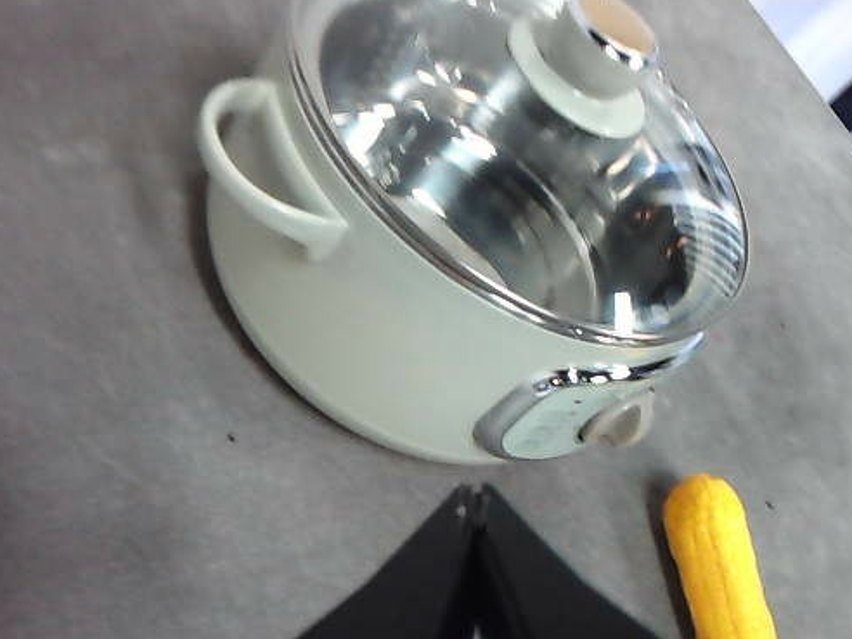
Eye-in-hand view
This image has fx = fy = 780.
distance from fingertips to the pot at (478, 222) (cm)	36.3
approach-axis distance from the jaw tips to the yellow corn (cm)	25.7
the yellow corn left-right relation to gripper	right
